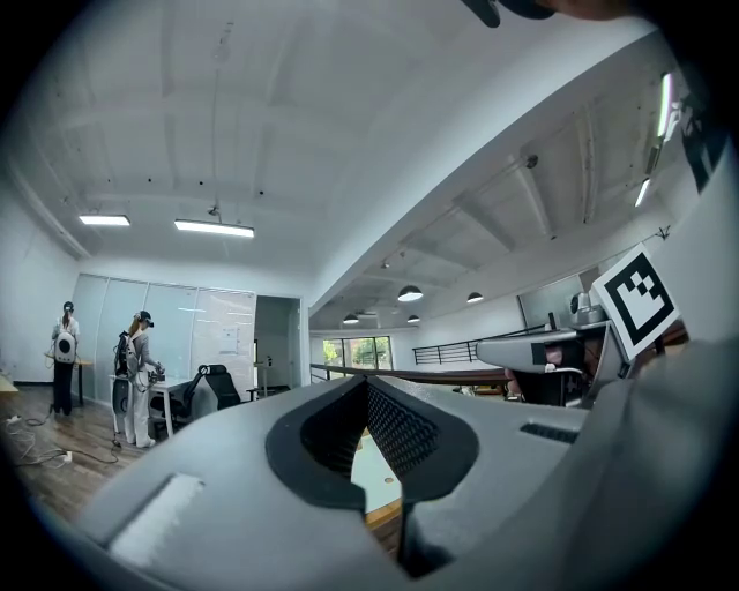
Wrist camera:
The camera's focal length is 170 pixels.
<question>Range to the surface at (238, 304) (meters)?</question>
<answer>2.708m.</answer>
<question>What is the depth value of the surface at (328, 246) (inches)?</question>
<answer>114.9in.</answer>
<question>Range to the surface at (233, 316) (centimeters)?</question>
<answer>259.7cm.</answer>
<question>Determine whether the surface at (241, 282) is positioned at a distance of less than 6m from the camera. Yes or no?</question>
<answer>Yes.</answer>
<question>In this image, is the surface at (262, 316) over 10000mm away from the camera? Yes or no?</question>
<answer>No.</answer>
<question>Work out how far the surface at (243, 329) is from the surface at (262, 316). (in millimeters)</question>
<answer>2790mm.</answer>
